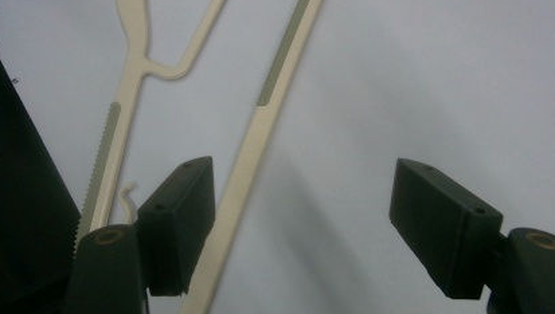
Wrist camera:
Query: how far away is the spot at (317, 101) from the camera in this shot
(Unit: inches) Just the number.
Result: 7
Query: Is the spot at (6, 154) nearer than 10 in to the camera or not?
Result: yep
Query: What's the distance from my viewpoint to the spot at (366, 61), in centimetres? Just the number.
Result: 18
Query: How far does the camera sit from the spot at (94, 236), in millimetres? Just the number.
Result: 66
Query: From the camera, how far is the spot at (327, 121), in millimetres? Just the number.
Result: 166
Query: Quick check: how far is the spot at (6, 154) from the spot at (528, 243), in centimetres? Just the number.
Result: 21
